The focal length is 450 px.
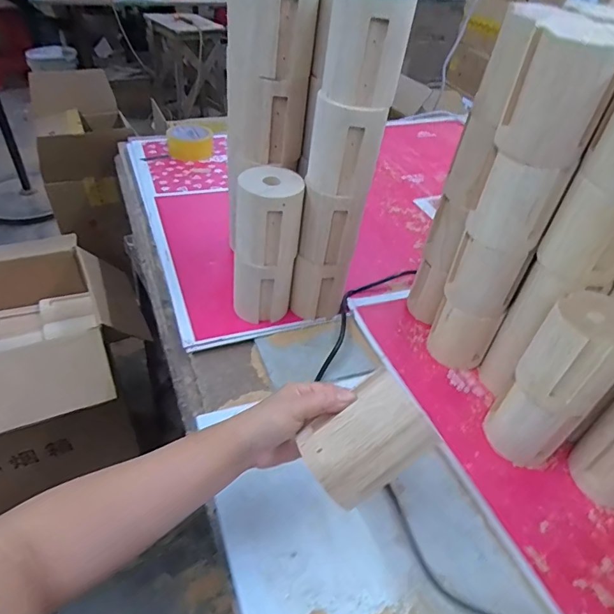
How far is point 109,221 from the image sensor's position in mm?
1243

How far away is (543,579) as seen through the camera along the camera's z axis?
0.42 m

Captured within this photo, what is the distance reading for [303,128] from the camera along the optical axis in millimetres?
579

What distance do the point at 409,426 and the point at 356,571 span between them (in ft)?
0.54

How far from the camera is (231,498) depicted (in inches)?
18.51

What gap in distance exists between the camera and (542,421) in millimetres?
461

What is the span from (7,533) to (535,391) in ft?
1.53

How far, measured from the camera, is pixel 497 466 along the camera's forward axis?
509 millimetres

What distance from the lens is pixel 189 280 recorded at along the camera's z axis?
0.68m

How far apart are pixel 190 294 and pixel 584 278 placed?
1.612ft

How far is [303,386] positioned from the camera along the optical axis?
0.42 m

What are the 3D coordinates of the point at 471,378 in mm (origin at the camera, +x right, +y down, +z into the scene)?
(220, 95, 602)

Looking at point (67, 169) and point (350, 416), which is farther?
point (67, 169)

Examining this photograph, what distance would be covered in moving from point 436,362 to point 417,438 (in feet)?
0.91

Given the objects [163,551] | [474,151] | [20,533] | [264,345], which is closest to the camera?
[20,533]

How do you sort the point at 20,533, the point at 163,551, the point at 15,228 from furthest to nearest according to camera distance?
the point at 15,228 > the point at 163,551 > the point at 20,533

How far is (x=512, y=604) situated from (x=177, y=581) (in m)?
0.83

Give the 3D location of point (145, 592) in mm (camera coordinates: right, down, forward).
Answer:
(-350, 620, 975)

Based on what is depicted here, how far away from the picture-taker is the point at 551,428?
46.7cm

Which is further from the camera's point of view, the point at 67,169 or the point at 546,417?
the point at 67,169

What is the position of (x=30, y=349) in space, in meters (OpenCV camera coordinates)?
(-0.443, 0.069, 0.721)

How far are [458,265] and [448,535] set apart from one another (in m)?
0.30

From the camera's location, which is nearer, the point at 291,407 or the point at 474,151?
the point at 291,407
